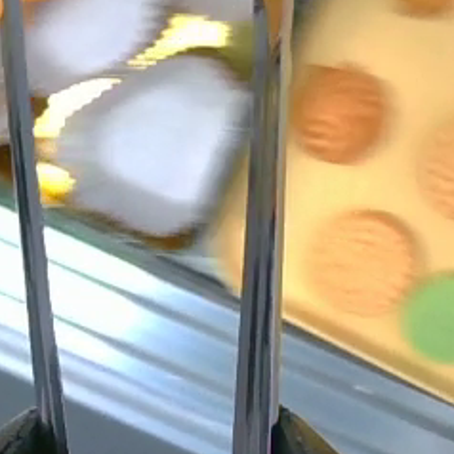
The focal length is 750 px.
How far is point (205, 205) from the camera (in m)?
0.323
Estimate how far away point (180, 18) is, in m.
0.306
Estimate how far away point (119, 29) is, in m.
0.316
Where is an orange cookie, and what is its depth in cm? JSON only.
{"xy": [365, 266], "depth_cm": 34.2}
